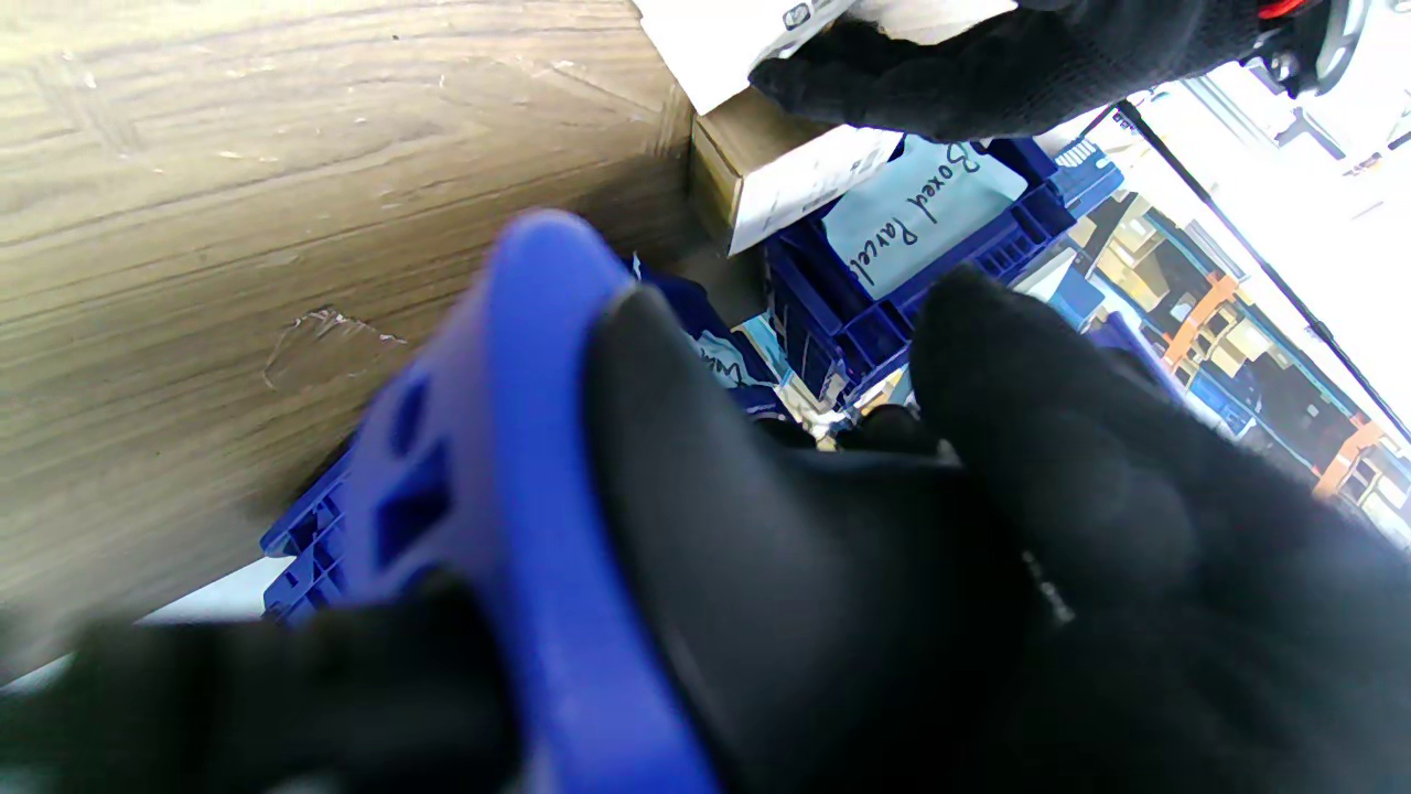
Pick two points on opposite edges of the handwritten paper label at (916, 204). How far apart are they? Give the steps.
Real span ≈ 12.8 cm
Edges: (845, 263), (980, 153)
Span in the image = √((980 − 845)² + (263 − 153)²) = 174 px
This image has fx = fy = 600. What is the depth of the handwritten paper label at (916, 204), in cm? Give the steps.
Distance from the camera = focal length × real span ÷ span in the image = 600 × 12.8 ÷ 174 = 44.1 cm
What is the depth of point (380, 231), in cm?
23.6
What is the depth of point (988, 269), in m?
0.435
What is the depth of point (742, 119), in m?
0.292
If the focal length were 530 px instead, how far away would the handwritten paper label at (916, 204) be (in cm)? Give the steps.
Distance from the camera = focal length × real span ÷ span in the image = 530 × 12.8 ÷ 174 = 39.0 cm
